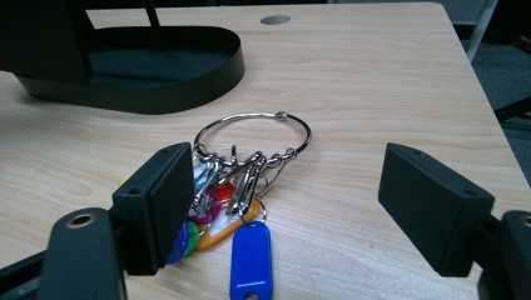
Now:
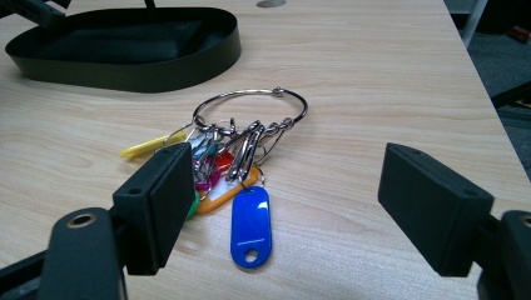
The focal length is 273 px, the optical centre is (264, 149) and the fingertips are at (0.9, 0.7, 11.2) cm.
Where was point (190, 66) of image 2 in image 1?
[193, 88]
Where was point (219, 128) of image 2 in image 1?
[220, 158]
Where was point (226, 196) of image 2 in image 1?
[226, 231]
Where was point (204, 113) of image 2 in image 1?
[205, 138]
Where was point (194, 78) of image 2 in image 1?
[197, 99]
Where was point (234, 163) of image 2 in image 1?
[235, 195]
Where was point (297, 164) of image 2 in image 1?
[300, 196]
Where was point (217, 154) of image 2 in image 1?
[218, 185]
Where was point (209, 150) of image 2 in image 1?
[210, 181]
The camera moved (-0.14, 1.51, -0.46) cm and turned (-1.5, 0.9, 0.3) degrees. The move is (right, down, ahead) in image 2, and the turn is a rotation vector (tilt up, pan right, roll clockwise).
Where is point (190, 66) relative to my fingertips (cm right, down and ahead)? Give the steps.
Same point in image 1: (193, 88)
Lens distortion: small
Corrected for the turn = (193, 88) rotated by (1.5, -0.9, -0.3) degrees = (188, 81)
Parallax in y = 81 − 66 = 15 px
Pixels from centre = 81 − 149 = -68 px
Depth = (focal length × move down − pixels from centre × move ahead) ÷ parallax = (273 × 1.51 − (-68) × (-0.46)) ÷ 15 = (412.23 − 31.28) ÷ 15 = 380.95 ÷ 15 = 25.4 cm
Right of the camera = (x − centre x) × depth ÷ focal length = (190 − 264) × 25.4 ÷ 273 = -6.9 cm
Down from the camera = (y − centre y) × depth ÷ focal length = (66 − 149) × 25.4 ÷ 273 = -7.7 cm
From the fingertips = (right, down, depth) − fingertips = (-6.9, -7.7, 25.4) − (0.9, 0.7, 11.2) = (-7.8, -8.4, 14.2) cm
Between the fingers? no
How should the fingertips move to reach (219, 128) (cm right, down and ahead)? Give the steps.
Same point in image 1: (220, 158)
Lens distortion: small
Corrected for the turn = (220, 158) rotated by (1.5, -0.9, -0.3) degrees = (216, 151)
Parallax in y = 151 − 128 = 23 px
Pixels from centre = 151 − 149 = 2 px
Depth = (focal length × move down − pixels from centre × move ahead) ÷ parallax = (273 × 1.51 − 2 × (-0.46)) ÷ 23 = (412.23 − (-0.92)) ÷ 23 = 413.15 ÷ 23 = 18.0 cm
Right of the camera = (x − centre x) × depth ÷ focal length = (219 − 264) × 18.0 ÷ 273 = -3.0 cm
Down from the camera = (y − centre y) × depth ÷ focal length = (128 − 149) × 18.0 ÷ 273 = -1.4 cm
From the fingertips = (right, down, depth) − fingertips = (-3.0, -1.4, 18.0) − (0.9, 0.7, 11.2) = (-3.9, -2.1, 6.8) cm
Between the fingers? no
